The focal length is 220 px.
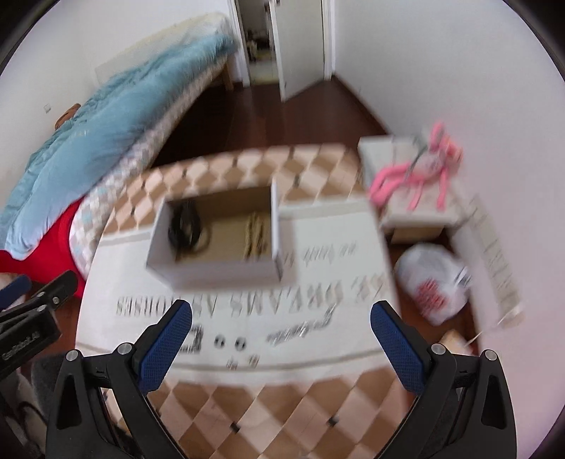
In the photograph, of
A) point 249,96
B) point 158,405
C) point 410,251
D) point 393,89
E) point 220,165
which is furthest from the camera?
point 249,96

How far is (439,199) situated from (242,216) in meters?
0.675

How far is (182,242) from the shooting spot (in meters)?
0.315

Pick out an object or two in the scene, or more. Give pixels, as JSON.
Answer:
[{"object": "black looped band", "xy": [185, 226]}]

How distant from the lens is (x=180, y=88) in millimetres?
759

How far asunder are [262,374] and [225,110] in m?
1.870

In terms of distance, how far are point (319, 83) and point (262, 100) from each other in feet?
2.263

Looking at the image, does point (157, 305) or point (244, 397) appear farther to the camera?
point (157, 305)

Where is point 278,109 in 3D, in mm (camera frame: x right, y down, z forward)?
(-20, -1012, 1466)

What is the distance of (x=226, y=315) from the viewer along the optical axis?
0.911ft

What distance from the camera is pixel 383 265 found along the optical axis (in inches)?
11.56

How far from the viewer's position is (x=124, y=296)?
0.300 m

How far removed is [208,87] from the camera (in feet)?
5.847

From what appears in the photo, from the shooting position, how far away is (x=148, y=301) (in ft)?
0.966

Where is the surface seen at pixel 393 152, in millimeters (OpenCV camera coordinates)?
(469, -365, 763)

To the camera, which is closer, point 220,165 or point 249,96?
point 220,165

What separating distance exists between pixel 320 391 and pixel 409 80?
1.181 m

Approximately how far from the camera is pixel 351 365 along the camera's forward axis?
9.00 inches
